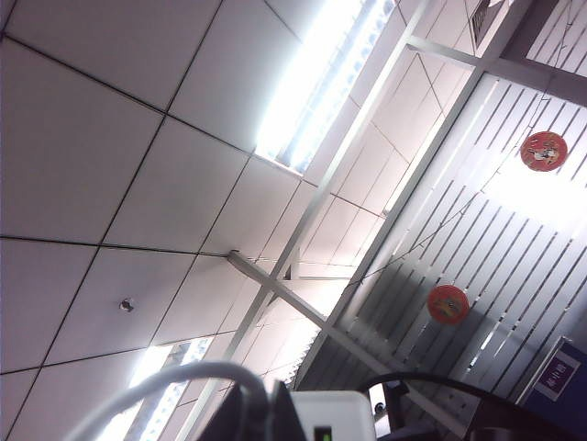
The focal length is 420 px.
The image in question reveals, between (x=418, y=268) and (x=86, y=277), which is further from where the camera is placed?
(x=418, y=268)

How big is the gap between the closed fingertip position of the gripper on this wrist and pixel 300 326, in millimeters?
3305

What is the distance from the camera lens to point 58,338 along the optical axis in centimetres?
163.8

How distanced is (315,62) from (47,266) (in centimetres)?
145.0

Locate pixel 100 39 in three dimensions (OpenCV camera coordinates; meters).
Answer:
(-0.590, -0.532, 1.228)

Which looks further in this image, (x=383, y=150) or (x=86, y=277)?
(x=383, y=150)

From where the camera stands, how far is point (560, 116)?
5.464 ft

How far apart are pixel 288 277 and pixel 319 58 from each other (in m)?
1.12

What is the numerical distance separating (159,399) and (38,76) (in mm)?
1900

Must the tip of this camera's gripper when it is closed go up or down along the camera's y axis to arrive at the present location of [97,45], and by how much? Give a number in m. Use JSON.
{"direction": "up", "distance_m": 0.554}

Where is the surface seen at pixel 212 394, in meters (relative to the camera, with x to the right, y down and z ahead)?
(-0.496, 0.960, 2.325)

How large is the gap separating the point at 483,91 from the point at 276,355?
2.35 meters

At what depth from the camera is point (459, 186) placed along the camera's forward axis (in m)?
1.82

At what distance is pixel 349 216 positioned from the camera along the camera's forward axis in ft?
10.35

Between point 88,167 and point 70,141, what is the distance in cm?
11.4

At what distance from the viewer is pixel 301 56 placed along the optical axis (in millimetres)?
1928

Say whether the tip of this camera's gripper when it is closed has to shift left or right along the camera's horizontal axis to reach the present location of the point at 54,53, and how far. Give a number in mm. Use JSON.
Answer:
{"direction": "left", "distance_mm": 673}

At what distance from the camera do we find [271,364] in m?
3.22

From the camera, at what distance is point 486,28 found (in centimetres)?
314.7

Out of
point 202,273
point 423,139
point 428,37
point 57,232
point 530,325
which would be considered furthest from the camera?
point 423,139

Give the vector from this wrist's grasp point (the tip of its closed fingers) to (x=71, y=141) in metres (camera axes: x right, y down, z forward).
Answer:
(-0.710, -0.289, 1.212)

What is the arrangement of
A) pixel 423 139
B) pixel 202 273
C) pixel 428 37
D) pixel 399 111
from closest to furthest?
1. pixel 202 273
2. pixel 428 37
3. pixel 399 111
4. pixel 423 139

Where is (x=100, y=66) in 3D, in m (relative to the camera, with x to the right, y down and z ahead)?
(-0.607, -0.468, 1.265)

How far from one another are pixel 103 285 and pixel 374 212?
230.9 cm

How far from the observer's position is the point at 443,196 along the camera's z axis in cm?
184.7

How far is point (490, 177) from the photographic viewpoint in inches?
69.42

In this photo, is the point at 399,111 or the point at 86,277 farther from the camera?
the point at 399,111
